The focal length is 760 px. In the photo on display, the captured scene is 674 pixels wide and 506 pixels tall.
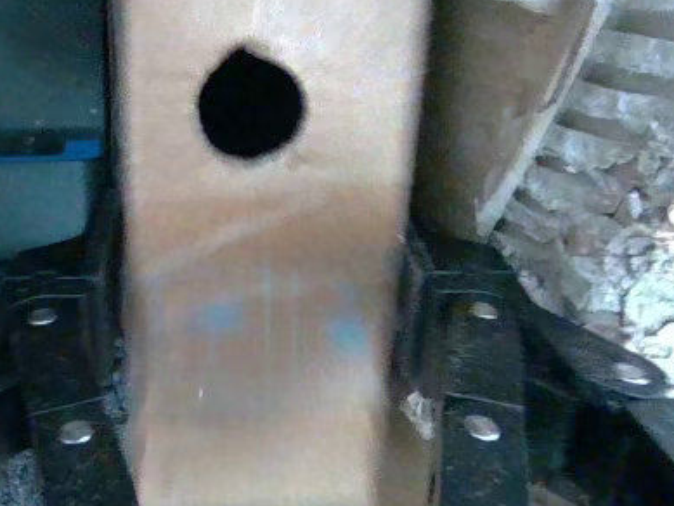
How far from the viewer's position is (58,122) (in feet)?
0.796

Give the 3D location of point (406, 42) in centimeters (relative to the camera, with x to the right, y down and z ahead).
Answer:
(1.1, -3.4, 12.4)

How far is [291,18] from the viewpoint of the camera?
0.381 ft

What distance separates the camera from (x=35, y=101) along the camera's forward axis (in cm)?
23.7

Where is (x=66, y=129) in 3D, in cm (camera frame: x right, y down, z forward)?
(-9.2, -4.2, 24.5)

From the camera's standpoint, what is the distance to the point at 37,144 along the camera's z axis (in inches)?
9.58

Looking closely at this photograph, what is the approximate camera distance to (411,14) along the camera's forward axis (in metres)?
0.123

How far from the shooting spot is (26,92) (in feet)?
0.769

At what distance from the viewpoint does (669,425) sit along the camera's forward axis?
0.103m

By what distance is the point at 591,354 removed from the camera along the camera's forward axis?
11.5 centimetres

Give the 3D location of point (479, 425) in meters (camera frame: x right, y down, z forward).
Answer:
(0.017, 0.021, 0.098)

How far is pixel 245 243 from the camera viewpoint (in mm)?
128
